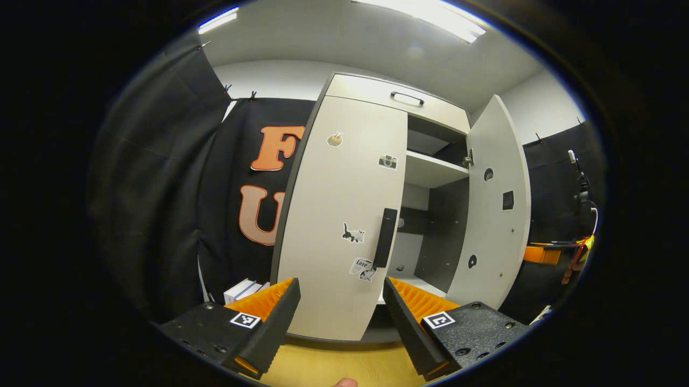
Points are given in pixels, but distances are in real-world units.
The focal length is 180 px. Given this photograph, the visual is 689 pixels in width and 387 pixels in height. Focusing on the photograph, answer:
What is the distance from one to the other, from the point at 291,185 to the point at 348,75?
1.637 ft

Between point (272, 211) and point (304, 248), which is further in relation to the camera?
point (272, 211)

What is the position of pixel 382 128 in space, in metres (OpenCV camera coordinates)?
(0.108, -0.212, 0.428)

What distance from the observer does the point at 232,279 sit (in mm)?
773

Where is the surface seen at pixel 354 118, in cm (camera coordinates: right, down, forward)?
(3.2, -24.3, 42.7)

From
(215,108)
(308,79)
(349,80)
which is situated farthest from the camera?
(308,79)

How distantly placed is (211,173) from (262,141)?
34.7 cm

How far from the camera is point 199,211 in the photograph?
2.137 feet

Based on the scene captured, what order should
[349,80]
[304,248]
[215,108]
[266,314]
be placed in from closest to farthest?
1. [266,314]
2. [304,248]
3. [349,80]
4. [215,108]

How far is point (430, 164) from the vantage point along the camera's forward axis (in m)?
0.448

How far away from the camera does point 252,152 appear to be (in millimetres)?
816

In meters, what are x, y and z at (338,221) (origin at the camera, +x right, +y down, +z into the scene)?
(-0.010, 0.064, 0.377)

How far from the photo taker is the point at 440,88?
1.558m

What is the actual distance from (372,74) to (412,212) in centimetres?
189.9

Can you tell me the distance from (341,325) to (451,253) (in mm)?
431

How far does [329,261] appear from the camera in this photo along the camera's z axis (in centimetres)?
36.5

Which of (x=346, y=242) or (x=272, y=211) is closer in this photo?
(x=346, y=242)

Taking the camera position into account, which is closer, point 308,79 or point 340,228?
point 340,228

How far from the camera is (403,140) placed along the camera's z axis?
1.395ft

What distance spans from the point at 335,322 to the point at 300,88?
1600mm

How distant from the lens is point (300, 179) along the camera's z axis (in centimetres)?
38.1

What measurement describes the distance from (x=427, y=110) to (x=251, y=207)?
91.5cm

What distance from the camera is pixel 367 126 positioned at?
1.396 ft
